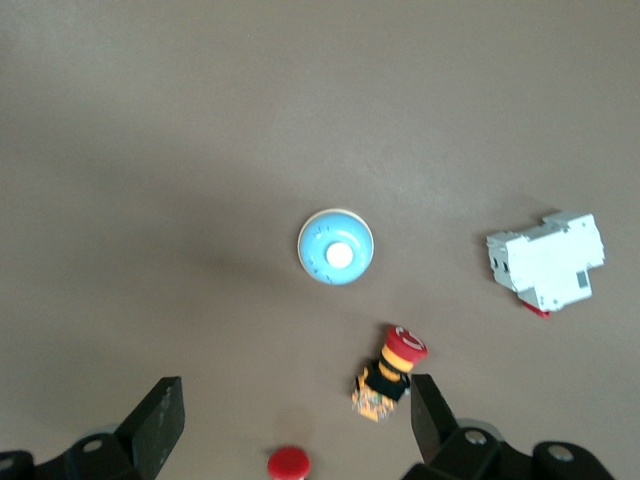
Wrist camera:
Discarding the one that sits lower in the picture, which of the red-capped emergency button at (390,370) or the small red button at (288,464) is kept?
The red-capped emergency button.
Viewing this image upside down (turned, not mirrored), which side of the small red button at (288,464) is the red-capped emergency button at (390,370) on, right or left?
Left.
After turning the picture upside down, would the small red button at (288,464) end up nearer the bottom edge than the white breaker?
No.
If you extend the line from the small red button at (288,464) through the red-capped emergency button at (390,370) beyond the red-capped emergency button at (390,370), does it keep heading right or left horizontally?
Right.
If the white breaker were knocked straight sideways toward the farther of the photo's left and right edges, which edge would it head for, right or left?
Left.
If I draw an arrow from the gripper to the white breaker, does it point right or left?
Right.
